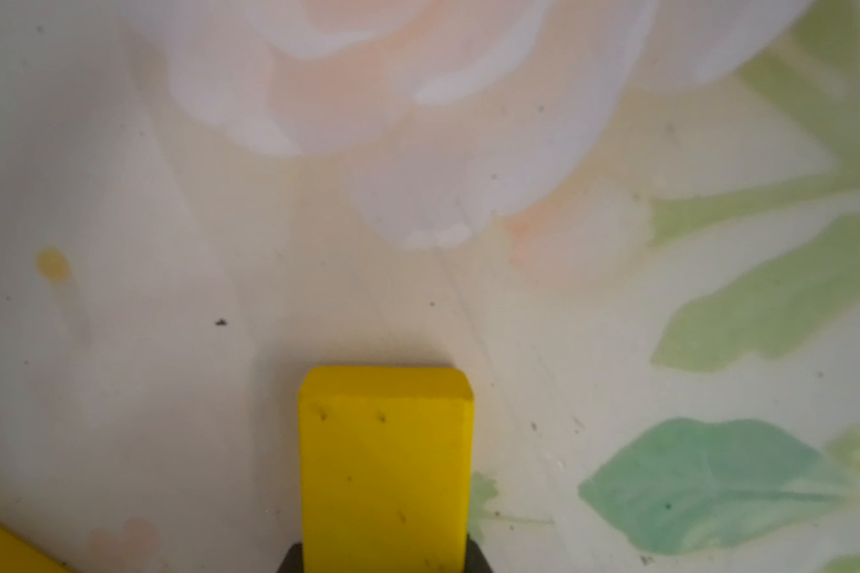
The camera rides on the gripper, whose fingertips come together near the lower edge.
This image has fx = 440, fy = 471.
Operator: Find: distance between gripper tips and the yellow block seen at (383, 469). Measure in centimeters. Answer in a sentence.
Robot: The yellow block seen at (383, 469) is located 3.3 cm from the end effector's fingertips.
